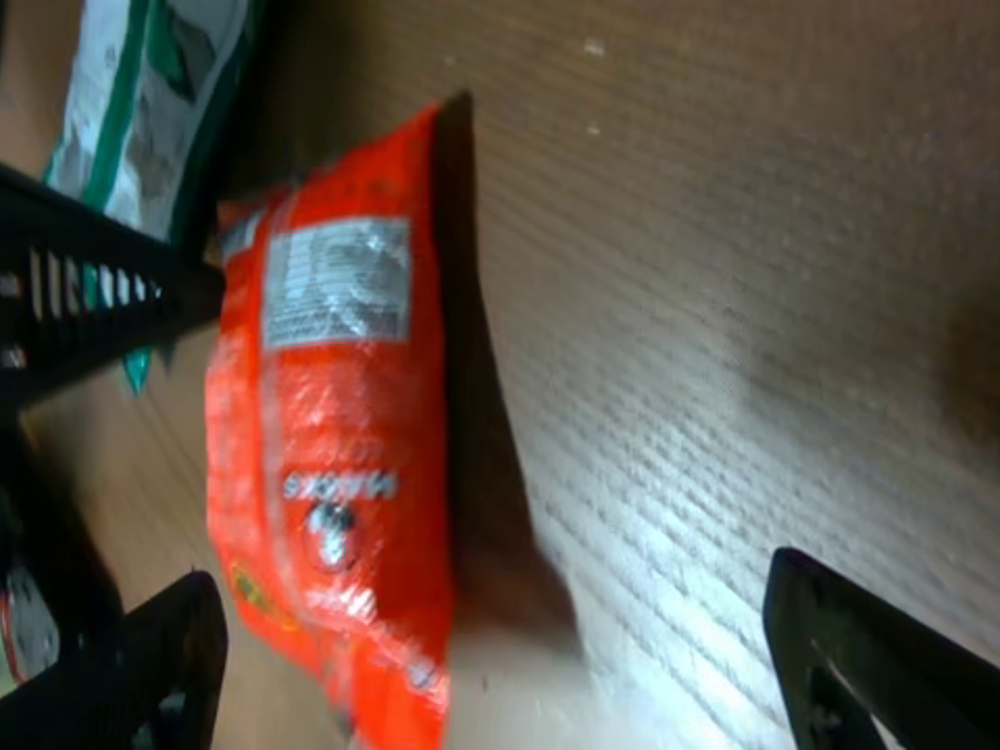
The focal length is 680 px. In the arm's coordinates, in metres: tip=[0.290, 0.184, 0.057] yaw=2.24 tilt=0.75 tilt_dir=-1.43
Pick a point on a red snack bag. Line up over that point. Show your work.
Red snack bag: at (323, 382)
Spot straight below the gripper: (678, 513)
Error right in the picture: about -0.079 m
Error up in the picture: about 0.026 m
Picture right, in the arm's axes = (cos(yaw), sin(yaw)) = (cos(2.24), sin(2.24)) = (-0.620, 0.784)
Picture up, in the arm's axes = (-sin(yaw), cos(yaw)) = (-0.784, -0.620)
Move = error right * picture right + error up * picture up = -0.079 * (-0.620, 0.784) + 0.026 * (-0.784, -0.620) = (0.029, -0.078) m
New position = tip + move = (0.290, 0.184) + (0.029, -0.078) = (0.319, 0.106) m
Distance to move = sqrt(0.029^2 + (-0.078)^2) = 0.083 m
Lined up already (within 0.02 m)? 0.083 >= 0.02, so no
